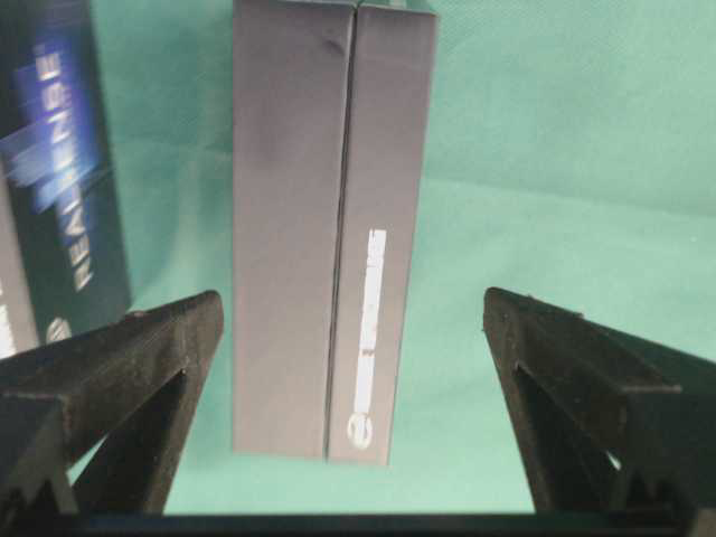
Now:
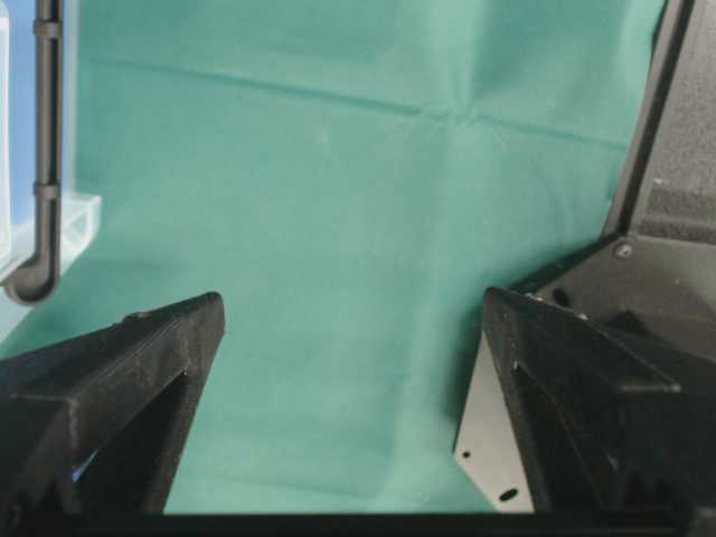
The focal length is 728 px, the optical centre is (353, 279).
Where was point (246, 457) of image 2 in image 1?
[648, 156]
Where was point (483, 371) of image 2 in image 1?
out of view
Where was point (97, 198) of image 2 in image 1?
out of view
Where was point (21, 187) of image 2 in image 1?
out of view
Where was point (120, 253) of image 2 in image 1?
out of view
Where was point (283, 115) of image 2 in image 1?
out of view
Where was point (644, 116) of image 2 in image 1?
out of view
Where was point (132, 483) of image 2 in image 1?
on the gripper
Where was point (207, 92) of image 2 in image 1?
out of view
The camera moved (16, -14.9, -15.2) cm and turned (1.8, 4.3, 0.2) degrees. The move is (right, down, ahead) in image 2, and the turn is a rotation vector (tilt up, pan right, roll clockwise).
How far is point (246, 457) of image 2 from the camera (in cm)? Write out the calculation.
Same point in image 1: (648, 156)
Lens distortion: small
Without the rotation = (648, 156) rotated by (-1.8, -4.3, -0.2) degrees = (585, 181)
Parallax in x = 585 − 246 = 339 px
Pixels from centre = 585 − 353 = 232 px
Depth = (focal length × move right − pixels from centre × move ahead) ÷ parallax = (728 × 16 − 232 × (-15.2)) ÷ 339 = (11648 − (-3526.4)) ÷ 339 = 15174.4 ÷ 339 = 44.8 cm
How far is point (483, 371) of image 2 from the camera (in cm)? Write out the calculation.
Same point in image 1: out of view, so can't triangulate
Estimated depth ≈ 41.5 cm
